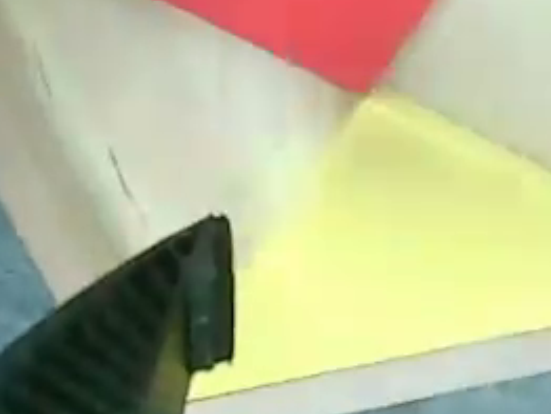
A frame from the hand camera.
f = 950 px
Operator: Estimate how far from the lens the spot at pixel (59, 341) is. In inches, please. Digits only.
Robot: 4.1
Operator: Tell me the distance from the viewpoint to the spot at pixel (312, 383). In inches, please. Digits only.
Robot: 7.3
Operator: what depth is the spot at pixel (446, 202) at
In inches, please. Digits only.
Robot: 6.5
